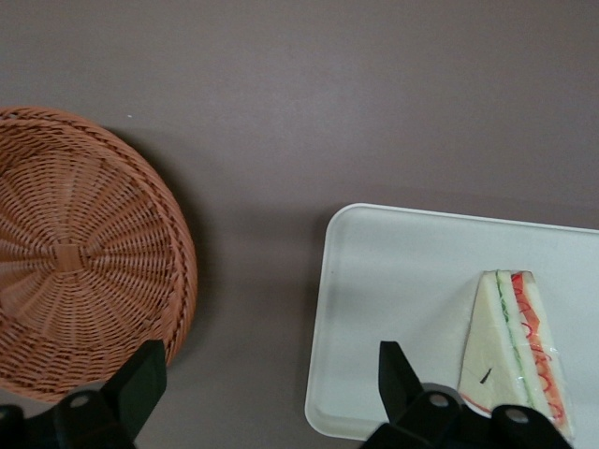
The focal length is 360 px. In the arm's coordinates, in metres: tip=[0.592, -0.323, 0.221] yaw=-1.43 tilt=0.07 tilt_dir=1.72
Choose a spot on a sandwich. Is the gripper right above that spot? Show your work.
Sandwich: at (516, 350)
Going straight down, the gripper lands at: (303, 245)
Error right in the picture ≈ 0.192 m
Error up in the picture ≈ -0.082 m
Picture right, in the arm's axes = (cos(yaw), sin(yaw)) = (cos(-1.43), sin(-1.43)) = (0.140, -0.990)
Picture up, in the arm's axes = (-sin(yaw), cos(yaw)) = (0.990, 0.140)
Move = error right * picture right + error up * picture up = 0.192 * (0.140, -0.990) + (-0.082) * (0.990, 0.140) = (-0.054, -0.202) m
Goal = tip + move = (0.592, -0.323) + (-0.054, -0.202) = (0.538, -0.525) m
Length of the move = sqrt((-0.054)^2 + (-0.202)^2) = 0.209 m
Lined up (within 0.02 m)? 0.209 >= 0.02, so no
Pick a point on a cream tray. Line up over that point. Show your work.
Cream tray: at (393, 272)
Going straight down, the gripper lands at: (303, 245)
Error right in the picture ≈ 0.094 m
Error up in the picture ≈ -0.029 m
Picture right, in the arm's axes = (cos(yaw), sin(yaw)) = (cos(-1.43), sin(-1.43)) = (0.140, -0.990)
Picture up, in the arm's axes = (-sin(yaw), cos(yaw)) = (0.990, 0.140)
Move = error right * picture right + error up * picture up = 0.094 * (0.140, -0.990) + (-0.029) * (0.990, 0.140) = (-0.016, -0.097) m
Goal = tip + move = (0.592, -0.323) + (-0.016, -0.097) = (0.576, -0.420) m
Length of the move = sqrt((-0.016)^2 + (-0.097)^2) = 0.098 m
Lined up to begin with (within 0.02 m)? 0.098 >= 0.02, so no
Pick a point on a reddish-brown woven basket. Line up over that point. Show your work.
Reddish-brown woven basket: at (75, 280)
Going straight down, the gripper lands at: (303, 245)
Error right in the picture ≈ -0.244 m
Error up in the picture ≈ -0.037 m
Picture right, in the arm's axes = (cos(yaw), sin(yaw)) = (cos(-1.43), sin(-1.43)) = (0.140, -0.990)
Picture up, in the arm's axes = (-sin(yaw), cos(yaw)) = (0.990, 0.140)
Move = error right * picture right + error up * picture up = -0.244 * (0.140, -0.990) + (-0.037) * (0.990, 0.140) = (-0.071, 0.236) m
Goal = tip + move = (0.592, -0.323) + (-0.071, 0.236) = (0.521, -0.087) m
Length of the move = sqrt((-0.071)^2 + 0.236^2) = 0.246 m
Lined up to begin with (within 0.02 m)? 0.246 >= 0.02, so no
